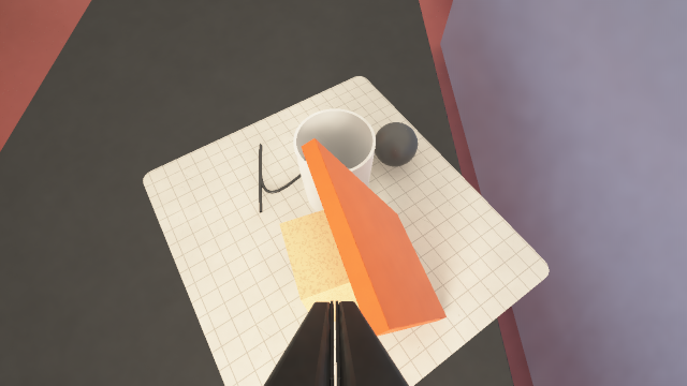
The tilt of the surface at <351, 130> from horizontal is 89 degrees.
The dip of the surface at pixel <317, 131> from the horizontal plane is 89 degrees.
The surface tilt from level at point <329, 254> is 0 degrees.
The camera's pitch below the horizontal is 61 degrees.
